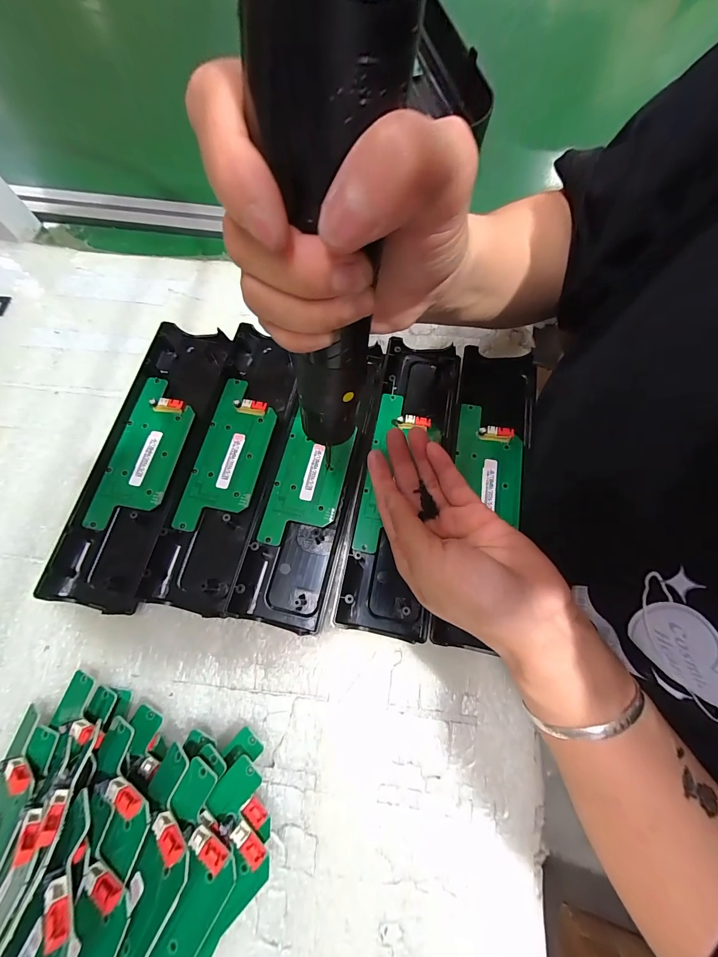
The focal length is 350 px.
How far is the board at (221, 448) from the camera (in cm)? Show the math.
Edge pixels: (245, 381), (186, 532)
Real size: about 13.5 cm
Size in the image = sqrt((245 - 186)^2 + (532 - 381)^2) = 162 px
Distance from the camera = focal length * real size / size in the image = 350 * 13.5 / 162 = 29.2 cm
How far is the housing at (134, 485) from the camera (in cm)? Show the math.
Edge pixels: (216, 333), (86, 606)
Real size: about 25.5 cm
Size in the image = sqrt((216 - 86)^2 + (606 - 333)^2) = 302 px
Distance from the camera = focal length * real size / size in the image = 350 * 25.5 / 302 = 29.6 cm
